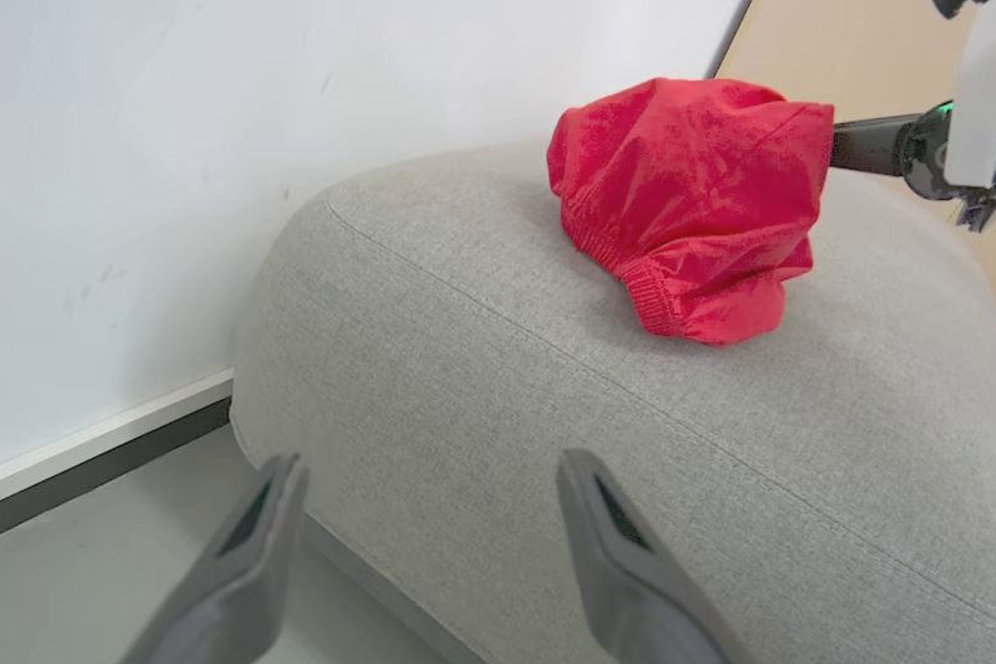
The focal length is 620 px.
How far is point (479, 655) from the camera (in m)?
0.42
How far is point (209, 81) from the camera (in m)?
0.44
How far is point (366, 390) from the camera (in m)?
0.39
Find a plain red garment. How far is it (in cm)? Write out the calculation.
Position in the image: (696, 206)
Endpoints: (659, 334), (700, 80)
Span in pixels = sqrt((700 - 659)^2 + (334 - 80)^2) = 257 px
Physical span: about 14.3 cm
Distance from the camera = focal length * physical span / span in pixels = 620 * 14.3 / 257 = 34.5 cm
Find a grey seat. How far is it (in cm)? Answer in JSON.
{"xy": [746, 481], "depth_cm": 30.7}
